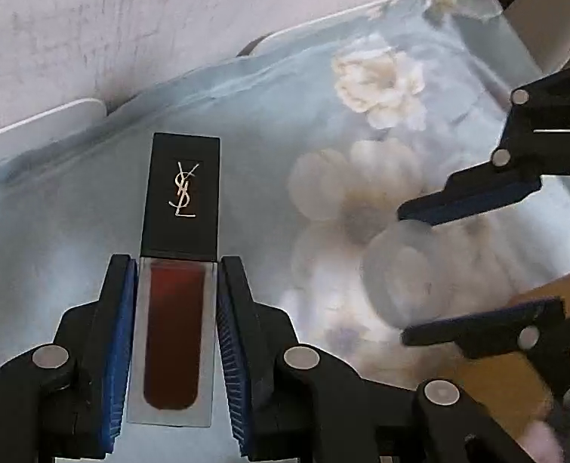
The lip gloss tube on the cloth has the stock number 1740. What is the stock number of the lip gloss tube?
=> Its stock number is 1740.
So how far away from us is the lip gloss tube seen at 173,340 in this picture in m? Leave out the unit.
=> 0.124
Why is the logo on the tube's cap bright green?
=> The logo isn't green; it is gold.
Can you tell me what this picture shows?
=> A black-capped cosmetic tube with a dark red body lies between the dark fingers of a gripper on a pale blue floral cloth, with more dark gripper-like fingers at the right edge.
